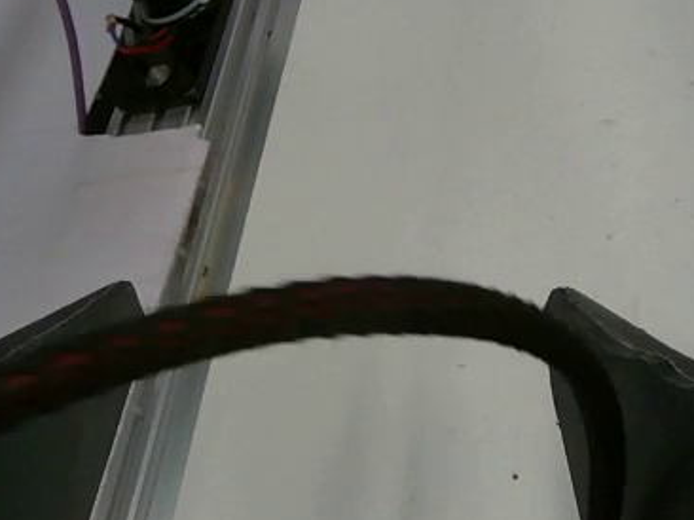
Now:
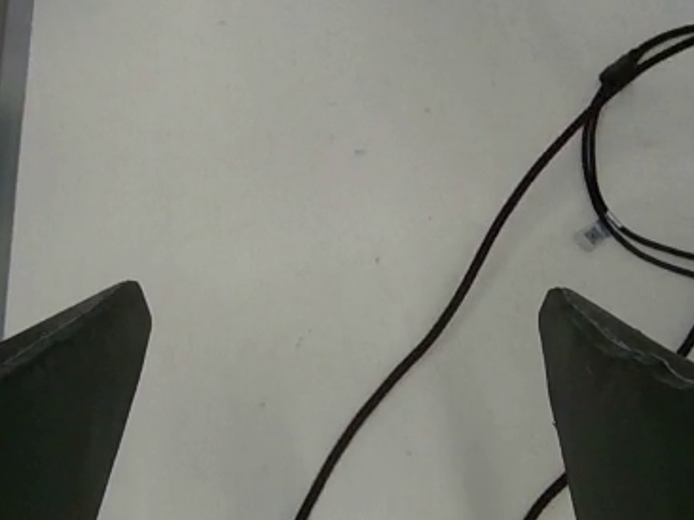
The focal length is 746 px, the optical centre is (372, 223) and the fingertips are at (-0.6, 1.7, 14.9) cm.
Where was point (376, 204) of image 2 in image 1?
[617, 178]
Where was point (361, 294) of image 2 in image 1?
[584, 271]
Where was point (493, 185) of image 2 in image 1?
out of view
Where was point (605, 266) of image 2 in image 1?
out of view
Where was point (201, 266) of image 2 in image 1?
[423, 222]
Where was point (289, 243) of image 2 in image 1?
[516, 209]
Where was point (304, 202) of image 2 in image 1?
[539, 168]
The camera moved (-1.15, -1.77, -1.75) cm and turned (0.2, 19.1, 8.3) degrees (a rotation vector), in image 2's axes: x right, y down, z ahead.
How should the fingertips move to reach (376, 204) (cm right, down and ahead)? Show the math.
In image 1: (617, 178)
Lens distortion: small
With the camera's turn undone = (617, 178) rotated by (-0.2, -19.1, -8.3) degrees = (353, 167)
Disparity in y = 167 - 204 = -37 px
Pixels from centre = 167 - 223 = -56 px
Depth = (focal length × move down - pixels from centre × move ahead) / disparity = (746 × (-1.77) - (-56) × (-1.75)) / (-37) = (-1320.42 - 98) / (-37) = -1418.42 / (-37) = 38.3 cm
Right of the camera = (x - centre x) × depth / focal length = (376 - 372) × 38.3 / 746 = 0.2 cm
Down from the camera = (y - centre y) × depth / focal length = (204 - 223) × 38.3 / 746 = -1.0 cm
Offset = (right, down, depth) - fingertips = (0.2, -1.0, 38.3) - (-0.6, 1.7, 14.9) = (0.8, -2.7, 23.4) cm
Would the fingertips close on that exact spot? no
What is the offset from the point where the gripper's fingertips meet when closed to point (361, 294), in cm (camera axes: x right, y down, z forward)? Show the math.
In image 1: (584, 271)
Lens distortion: small
With the camera's turn undone = (584, 271) rotated by (-0.2, -19.1, -8.3) degrees = (335, 260)
Disparity in y = 260 - 294 = -34 px
Pixels from centre = 260 - 223 = 37 px
Depth = (focal length × move down - pixels from centre × move ahead) / disparity = (746 × (-1.77) - 37 × (-1.75)) / (-34) = (-1320.42 - (-64.75)) / (-34) = -1255.67 / (-34) = 36.9 cm
Right of the camera = (x - centre x) × depth / focal length = (361 - 372) × 36.9 / 746 = -0.5 cm
Down from the camera = (y - centre y) × depth / focal length = (294 - 223) × 36.9 / 746 = 3.5 cm
Offset = (right, down, depth) - fingertips = (-0.5, 3.5, 36.9) - (-0.6, 1.7, 14.9) = (0.1, 1.8, 22.0) cm
Would the fingertips close on that exact spot? no
